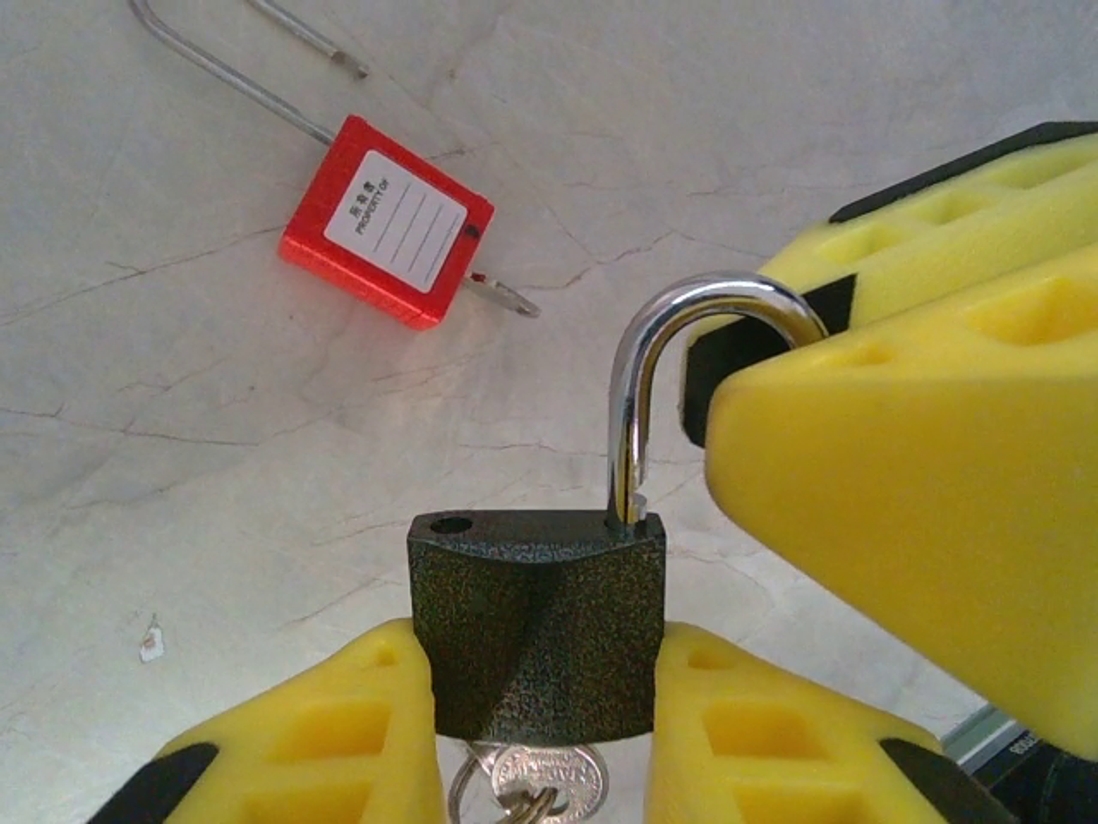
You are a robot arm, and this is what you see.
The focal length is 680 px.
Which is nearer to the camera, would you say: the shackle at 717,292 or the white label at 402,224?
The shackle
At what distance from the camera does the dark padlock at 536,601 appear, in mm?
Approximately 80 mm
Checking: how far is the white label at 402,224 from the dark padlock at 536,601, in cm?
Approximately 12.5 cm
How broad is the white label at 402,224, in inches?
Approximately 1.2 in
